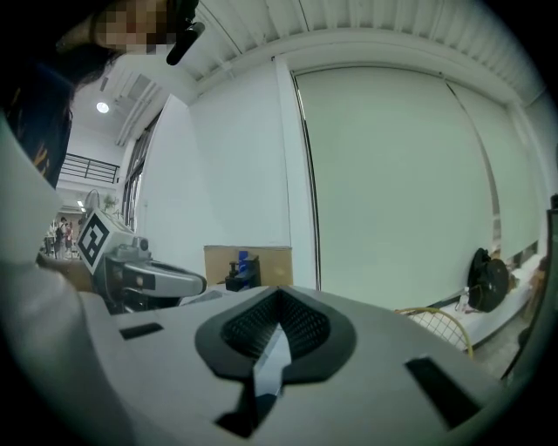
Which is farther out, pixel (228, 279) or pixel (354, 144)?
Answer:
Pixel (354, 144).
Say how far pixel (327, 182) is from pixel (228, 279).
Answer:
About 73.7 centimetres.
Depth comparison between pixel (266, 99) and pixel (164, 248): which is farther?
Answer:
Pixel (164, 248).
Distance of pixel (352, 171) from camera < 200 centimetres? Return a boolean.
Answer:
True
